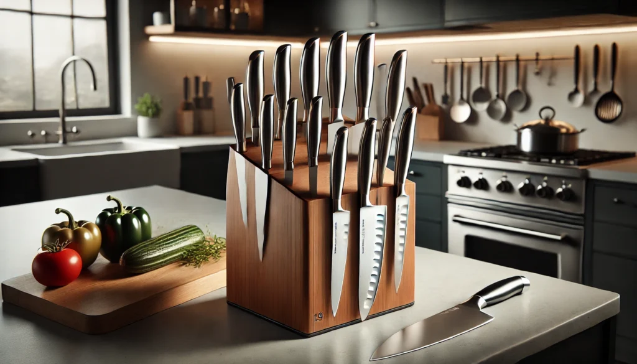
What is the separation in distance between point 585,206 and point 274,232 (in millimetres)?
2073

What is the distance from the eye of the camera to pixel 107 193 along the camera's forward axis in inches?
89.4

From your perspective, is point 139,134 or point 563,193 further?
point 139,134

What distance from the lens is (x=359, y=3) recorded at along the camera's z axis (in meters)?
3.82

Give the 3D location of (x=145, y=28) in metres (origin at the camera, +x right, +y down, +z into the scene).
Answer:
(-1.10, -0.97, 3.98)

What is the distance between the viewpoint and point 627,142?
3.19 m

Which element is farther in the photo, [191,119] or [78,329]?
[191,119]

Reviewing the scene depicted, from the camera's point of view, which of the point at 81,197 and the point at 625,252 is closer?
the point at 81,197

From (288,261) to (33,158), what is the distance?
2.41m

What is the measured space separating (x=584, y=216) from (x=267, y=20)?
97.7 inches

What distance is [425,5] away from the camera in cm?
347

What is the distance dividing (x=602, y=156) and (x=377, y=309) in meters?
2.24

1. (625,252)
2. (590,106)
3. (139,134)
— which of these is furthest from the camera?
(139,134)

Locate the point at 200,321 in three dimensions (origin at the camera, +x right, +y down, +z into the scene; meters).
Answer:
(-0.19, 0.22, 1.01)

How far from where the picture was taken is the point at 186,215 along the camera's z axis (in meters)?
1.80

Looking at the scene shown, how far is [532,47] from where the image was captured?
352 centimetres

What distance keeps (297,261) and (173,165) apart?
8.92 ft

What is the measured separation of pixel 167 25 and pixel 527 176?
229cm

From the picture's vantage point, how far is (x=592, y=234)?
2.64 m

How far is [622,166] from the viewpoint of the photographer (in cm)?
271

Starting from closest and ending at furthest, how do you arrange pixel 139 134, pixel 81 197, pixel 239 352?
pixel 239 352 → pixel 81 197 → pixel 139 134

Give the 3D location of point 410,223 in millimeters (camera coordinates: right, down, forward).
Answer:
(152, 69, 1040)

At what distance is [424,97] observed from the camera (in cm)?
404
